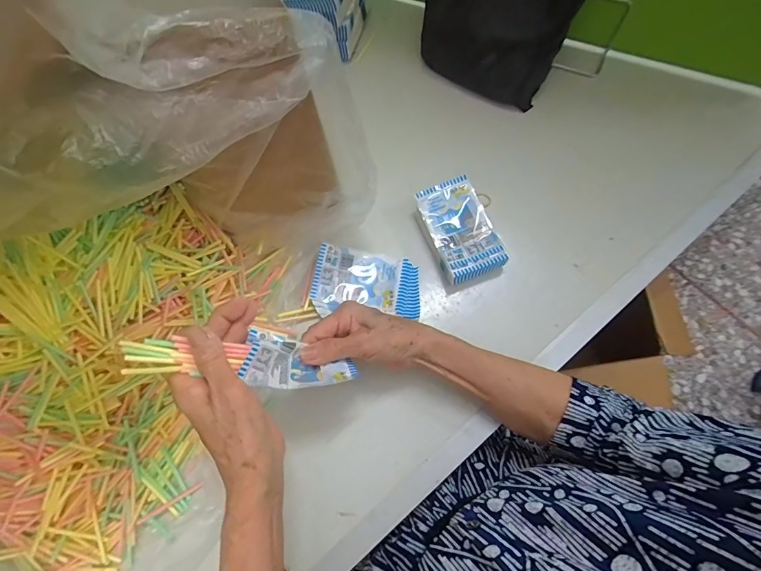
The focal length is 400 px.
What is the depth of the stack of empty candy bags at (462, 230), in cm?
46.6
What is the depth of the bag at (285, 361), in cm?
34.5
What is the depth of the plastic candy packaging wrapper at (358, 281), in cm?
45.7
